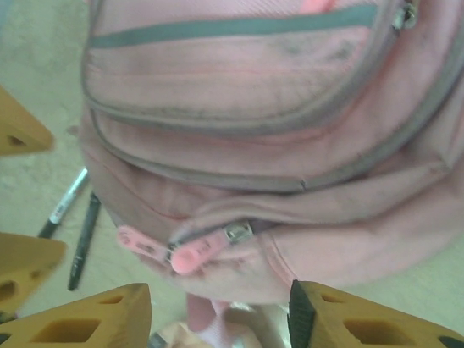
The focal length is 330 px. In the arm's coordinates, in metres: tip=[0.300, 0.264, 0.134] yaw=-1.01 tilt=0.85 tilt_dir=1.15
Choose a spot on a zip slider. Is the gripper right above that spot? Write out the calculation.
Zip slider: pixel (406, 16)
Spot straight below the gripper: (308, 277)
Gap right in the image ≈ 0.052 m
Gap up in the image ≈ 0.105 m
Image right, in the arm's axes = (cos(yaw), sin(yaw)) = (cos(-1.01), sin(-1.01)) = (0.532, -0.847)
Image up, in the arm's axes = (-sin(yaw), cos(yaw)) = (0.847, 0.532)
Move = gap right × image right + gap up × image up = 0.052 × (0.532, -0.847) + 0.105 × (0.847, 0.532) = (0.117, 0.012) m
Goal = tip + move = (0.300, 0.264) + (0.117, 0.012) = (0.417, 0.276) m
Distance to move = √(0.117² + 0.012²) = 0.118 m
Lined up (within 0.02 m)? 0.118 ≥ 0.02, so no
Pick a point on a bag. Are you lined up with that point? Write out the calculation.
Bag: pixel (283, 129)
Spot straight below the gripper: (308, 277)
Gap right in the image ≈ -0.003 m
Gap up in the image ≈ 0.068 m
Image right, in the arm's axes = (cos(yaw), sin(yaw)) = (cos(-1.01), sin(-1.01)) = (0.532, -0.847)
Image up, in the arm's axes = (-sin(yaw), cos(yaw)) = (0.847, 0.532)
Move = gap right × image right + gap up × image up = -0.003 × (0.532, -0.847) + 0.068 × (0.847, 0.532) = (0.056, 0.039) m
Goal = tip + move = (0.300, 0.264) + (0.056, 0.039) = (0.356, 0.303) m
Distance to move = √(0.056² + 0.039²) = 0.068 m
Lined up (within 0.02 m)? 0.068 ≥ 0.02, so no
